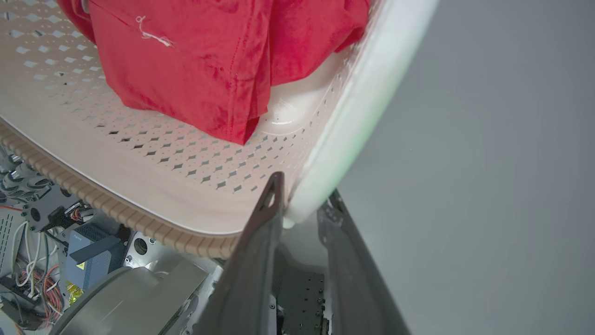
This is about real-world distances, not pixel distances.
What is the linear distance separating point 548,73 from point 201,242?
487mm

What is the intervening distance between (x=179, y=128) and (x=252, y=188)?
0.10 metres

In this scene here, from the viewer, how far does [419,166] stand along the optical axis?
0.37 m

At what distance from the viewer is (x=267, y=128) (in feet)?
0.78

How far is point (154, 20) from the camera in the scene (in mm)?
170

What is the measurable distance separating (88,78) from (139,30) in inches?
3.57

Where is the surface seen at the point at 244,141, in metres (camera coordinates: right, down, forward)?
(-0.047, -0.022, 0.212)

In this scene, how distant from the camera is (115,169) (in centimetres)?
16.1

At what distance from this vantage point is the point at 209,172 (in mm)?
182

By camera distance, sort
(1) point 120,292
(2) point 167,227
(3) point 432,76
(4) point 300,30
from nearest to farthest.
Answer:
(2) point 167,227, (4) point 300,30, (1) point 120,292, (3) point 432,76

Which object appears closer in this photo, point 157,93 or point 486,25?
point 157,93

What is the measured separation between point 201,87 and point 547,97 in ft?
1.51

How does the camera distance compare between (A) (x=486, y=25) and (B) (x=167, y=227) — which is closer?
(B) (x=167, y=227)

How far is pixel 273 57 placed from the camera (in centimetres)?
18.1

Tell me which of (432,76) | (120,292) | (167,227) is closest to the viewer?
(167,227)

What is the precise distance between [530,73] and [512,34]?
60mm

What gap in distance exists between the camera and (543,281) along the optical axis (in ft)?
1.17

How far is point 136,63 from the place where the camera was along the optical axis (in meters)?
0.18

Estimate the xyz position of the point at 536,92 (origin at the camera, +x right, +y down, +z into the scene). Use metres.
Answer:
(0.345, -0.104, 0.309)

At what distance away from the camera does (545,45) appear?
0.30m

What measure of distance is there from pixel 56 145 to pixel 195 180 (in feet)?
0.33

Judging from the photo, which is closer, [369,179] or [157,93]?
[157,93]

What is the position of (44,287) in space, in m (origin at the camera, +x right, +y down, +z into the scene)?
(-0.568, 0.277, 0.478)
